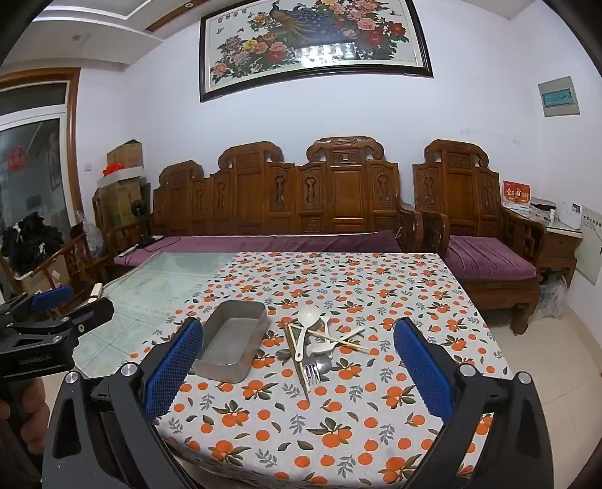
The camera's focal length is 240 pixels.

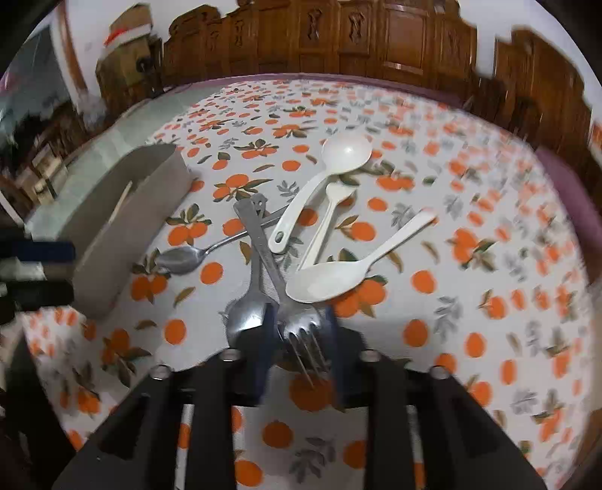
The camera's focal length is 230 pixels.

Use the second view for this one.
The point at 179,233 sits 0.21 m from the camera.
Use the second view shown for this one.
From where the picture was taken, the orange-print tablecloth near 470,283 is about 0.16 m away.
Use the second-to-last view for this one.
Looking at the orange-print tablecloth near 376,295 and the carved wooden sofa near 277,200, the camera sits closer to the orange-print tablecloth.
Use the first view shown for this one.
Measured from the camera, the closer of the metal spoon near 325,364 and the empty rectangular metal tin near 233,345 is the metal spoon.
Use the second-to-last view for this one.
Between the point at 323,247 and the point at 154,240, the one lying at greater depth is the point at 154,240.
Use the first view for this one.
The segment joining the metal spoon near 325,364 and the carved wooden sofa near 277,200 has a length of 1.36 m.
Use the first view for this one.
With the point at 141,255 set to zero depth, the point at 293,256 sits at -0.49 m.
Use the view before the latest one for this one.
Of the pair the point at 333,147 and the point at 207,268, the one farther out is the point at 333,147.
